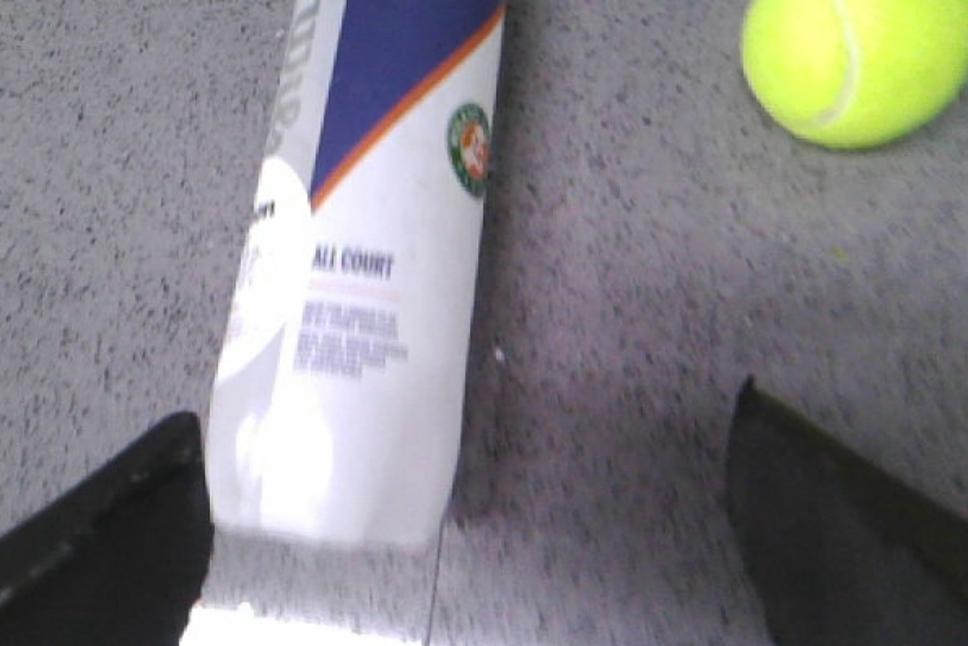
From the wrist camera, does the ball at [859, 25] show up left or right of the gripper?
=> Right
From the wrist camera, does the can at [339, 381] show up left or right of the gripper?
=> Left
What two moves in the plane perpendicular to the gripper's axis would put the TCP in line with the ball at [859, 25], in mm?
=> Right by 111 millimetres, up by 49 millimetres
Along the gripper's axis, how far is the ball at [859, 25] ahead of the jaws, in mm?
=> Around 129 millimetres
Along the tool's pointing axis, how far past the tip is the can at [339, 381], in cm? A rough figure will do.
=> Around 8 centimetres
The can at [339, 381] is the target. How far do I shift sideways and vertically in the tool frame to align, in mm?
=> Left by 32 millimetres, down by 35 millimetres
